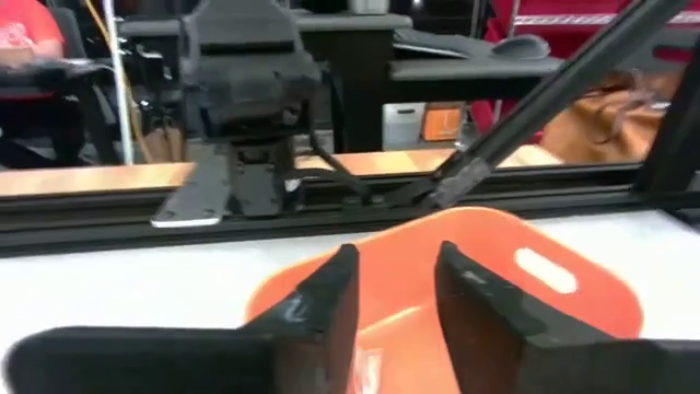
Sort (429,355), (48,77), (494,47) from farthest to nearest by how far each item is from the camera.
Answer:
(48,77), (494,47), (429,355)

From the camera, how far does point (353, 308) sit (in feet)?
0.28

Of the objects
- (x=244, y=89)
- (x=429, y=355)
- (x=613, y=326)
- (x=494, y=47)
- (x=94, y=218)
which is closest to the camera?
(x=613, y=326)

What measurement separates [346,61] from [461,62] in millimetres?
223

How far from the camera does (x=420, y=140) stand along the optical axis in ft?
7.71

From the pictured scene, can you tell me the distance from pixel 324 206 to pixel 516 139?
0.16 meters

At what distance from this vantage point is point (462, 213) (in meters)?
0.20

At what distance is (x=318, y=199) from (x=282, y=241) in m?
0.05

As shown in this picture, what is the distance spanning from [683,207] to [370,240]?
0.32 metres

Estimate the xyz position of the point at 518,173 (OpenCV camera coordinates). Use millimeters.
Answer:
(161, -27, 342)

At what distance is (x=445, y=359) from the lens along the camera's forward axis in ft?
0.59

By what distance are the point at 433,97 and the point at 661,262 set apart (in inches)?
17.61

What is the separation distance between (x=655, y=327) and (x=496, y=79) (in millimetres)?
517

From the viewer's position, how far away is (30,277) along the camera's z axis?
0.24m

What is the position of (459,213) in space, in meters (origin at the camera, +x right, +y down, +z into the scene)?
(0.059, 0.007, 0.195)

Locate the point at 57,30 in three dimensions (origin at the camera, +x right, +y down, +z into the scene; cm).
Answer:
(-152.4, -88.1, 180.7)

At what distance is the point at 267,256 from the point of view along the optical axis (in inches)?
10.26

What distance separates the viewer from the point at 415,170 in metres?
0.39

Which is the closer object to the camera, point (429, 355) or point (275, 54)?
point (429, 355)

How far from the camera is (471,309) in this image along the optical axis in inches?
2.96

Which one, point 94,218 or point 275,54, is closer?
point 275,54

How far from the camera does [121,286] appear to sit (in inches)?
9.20

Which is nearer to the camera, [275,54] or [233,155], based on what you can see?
[275,54]
